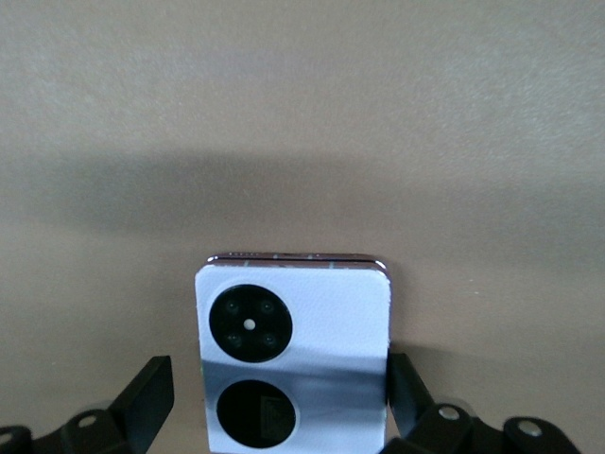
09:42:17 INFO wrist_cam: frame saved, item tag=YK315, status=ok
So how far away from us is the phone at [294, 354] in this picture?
Approx. 13.4 centimeters.
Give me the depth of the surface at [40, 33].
Approx. 14.0 centimeters.
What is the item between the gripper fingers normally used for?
Making calls and taking pictures
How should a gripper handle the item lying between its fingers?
Grip it gently by the sides
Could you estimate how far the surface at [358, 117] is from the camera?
Approx. 13.2 centimeters.
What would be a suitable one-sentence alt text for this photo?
A white phone with two round black panels lies on a plain beige surface between black gripper fingers.
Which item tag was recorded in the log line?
YK315
